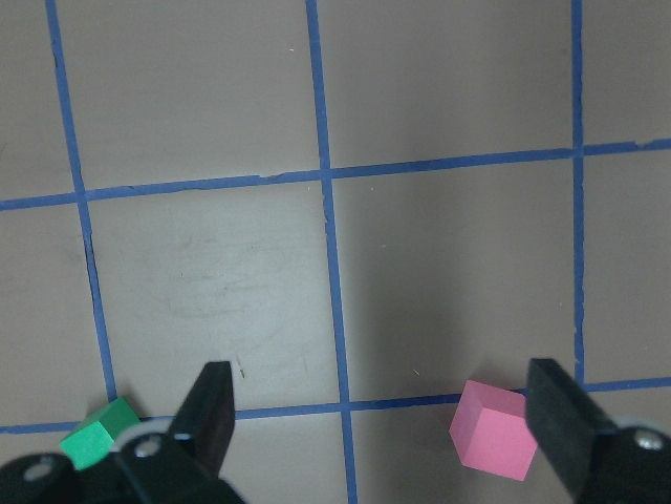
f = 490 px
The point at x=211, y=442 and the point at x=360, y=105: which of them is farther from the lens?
The point at x=360, y=105.
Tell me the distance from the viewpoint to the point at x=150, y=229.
47.7 centimeters.
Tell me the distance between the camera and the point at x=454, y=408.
50.2 centimeters.
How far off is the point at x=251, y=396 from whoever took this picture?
50.2 centimeters.
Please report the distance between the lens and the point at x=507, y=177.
46.6 centimeters.
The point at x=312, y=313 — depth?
48.8 centimeters.
